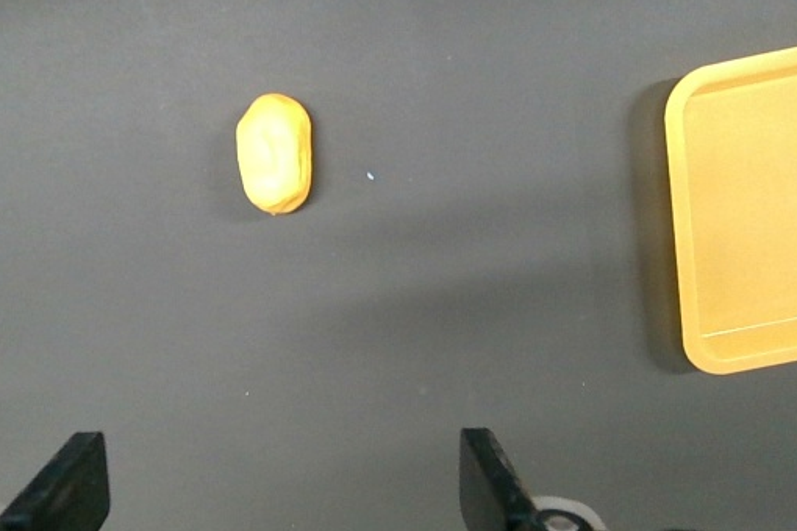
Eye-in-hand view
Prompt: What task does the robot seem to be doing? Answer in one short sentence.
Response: It seems to be getting ready to pick up the yellow lump, perhaps to put it in the tray.

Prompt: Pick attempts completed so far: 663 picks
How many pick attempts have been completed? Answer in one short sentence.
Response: 663 picks have been completed so far.

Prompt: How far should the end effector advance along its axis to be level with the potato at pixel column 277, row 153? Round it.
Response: Approximately 0.30 m.

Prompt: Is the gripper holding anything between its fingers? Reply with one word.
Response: No

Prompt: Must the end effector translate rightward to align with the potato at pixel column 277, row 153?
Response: No.

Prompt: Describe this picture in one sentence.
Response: A smooth, rounded yellow lump lies on a plain grey surface, with part of a yellow tray at the right and two black gripper fingers at the bottom edge.

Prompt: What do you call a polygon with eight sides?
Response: An octagon

